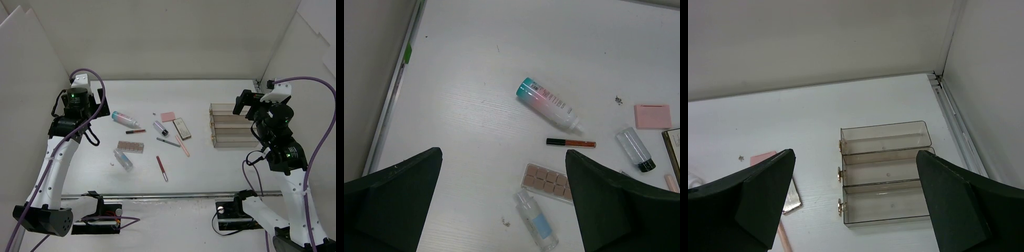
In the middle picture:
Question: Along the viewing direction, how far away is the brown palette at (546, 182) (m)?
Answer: ~0.409 m

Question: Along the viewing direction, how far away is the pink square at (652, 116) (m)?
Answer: ~0.442 m

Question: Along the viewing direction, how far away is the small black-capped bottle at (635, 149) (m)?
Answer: ~0.407 m

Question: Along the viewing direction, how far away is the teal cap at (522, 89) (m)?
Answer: ~0.414 m

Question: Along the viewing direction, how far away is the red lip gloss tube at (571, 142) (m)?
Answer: ~0.426 m

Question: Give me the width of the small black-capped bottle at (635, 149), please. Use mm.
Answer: ~35 mm

